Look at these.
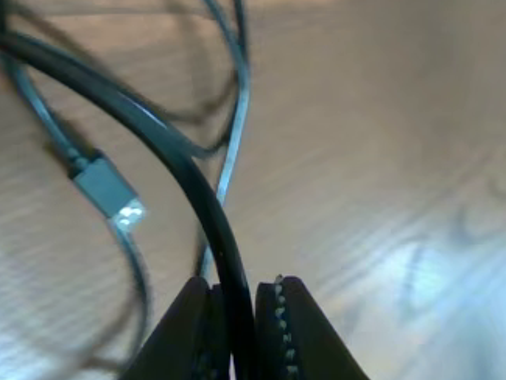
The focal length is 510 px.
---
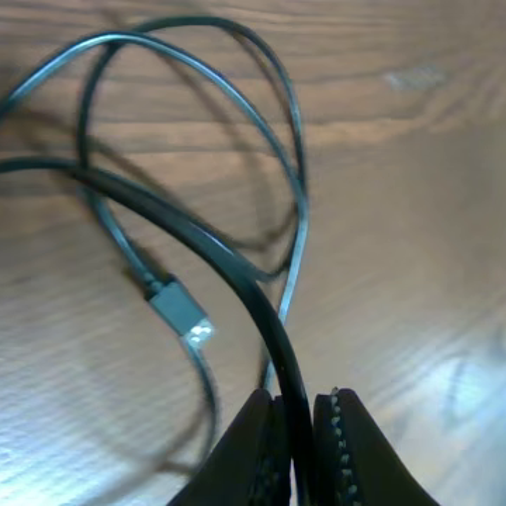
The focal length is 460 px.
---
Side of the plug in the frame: left.
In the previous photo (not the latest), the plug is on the left.
